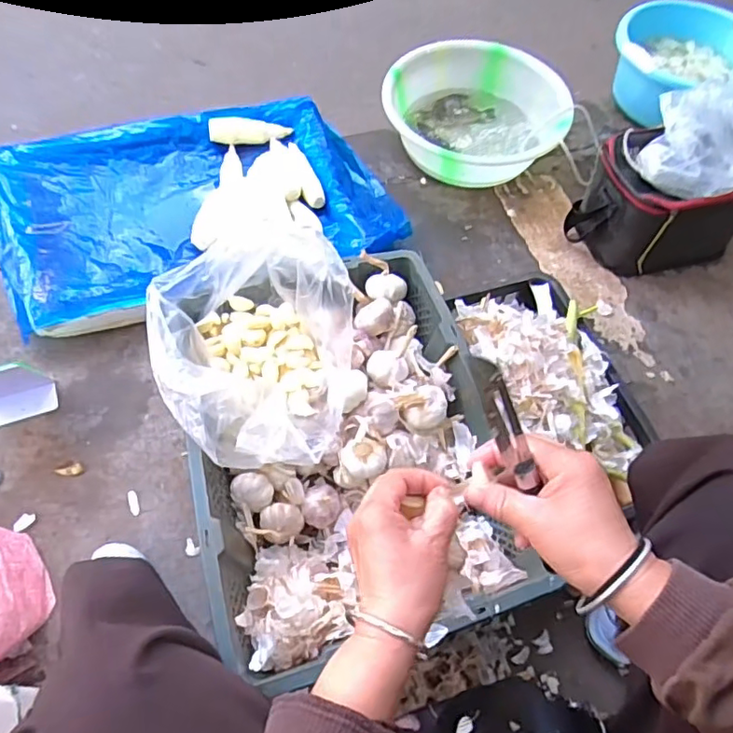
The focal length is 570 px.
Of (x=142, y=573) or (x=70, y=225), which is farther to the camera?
(x=70, y=225)

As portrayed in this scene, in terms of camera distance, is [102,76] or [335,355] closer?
[335,355]

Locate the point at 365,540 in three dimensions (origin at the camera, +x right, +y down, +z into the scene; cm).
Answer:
(-0.1, 11.3, 37.3)

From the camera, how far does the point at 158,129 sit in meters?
1.184

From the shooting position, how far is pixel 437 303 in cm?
75.5

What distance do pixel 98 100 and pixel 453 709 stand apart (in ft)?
8.385

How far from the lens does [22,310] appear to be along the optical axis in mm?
959

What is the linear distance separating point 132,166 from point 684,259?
44.34 inches

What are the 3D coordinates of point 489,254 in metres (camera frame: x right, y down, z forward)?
(0.247, -0.226, 1.152)

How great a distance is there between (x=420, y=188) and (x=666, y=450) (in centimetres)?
81.4

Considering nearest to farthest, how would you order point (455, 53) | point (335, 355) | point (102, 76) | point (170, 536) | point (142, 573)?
point (142, 573) < point (335, 355) < point (170, 536) < point (455, 53) < point (102, 76)

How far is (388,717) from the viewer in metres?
0.328

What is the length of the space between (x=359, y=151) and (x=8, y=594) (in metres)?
1.051

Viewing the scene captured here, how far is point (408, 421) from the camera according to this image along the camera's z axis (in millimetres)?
707

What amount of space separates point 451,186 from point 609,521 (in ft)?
3.326

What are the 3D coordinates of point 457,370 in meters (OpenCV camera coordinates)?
(0.116, 0.005, 0.731)

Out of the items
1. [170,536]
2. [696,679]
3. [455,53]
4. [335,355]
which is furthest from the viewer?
[455,53]

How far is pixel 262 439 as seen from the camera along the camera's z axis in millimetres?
588

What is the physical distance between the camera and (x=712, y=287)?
112.8 centimetres

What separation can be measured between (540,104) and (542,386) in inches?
32.51

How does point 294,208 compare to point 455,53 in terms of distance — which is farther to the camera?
point 455,53

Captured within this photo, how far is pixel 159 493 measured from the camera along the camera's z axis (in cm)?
87.1

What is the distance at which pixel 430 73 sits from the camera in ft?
4.203
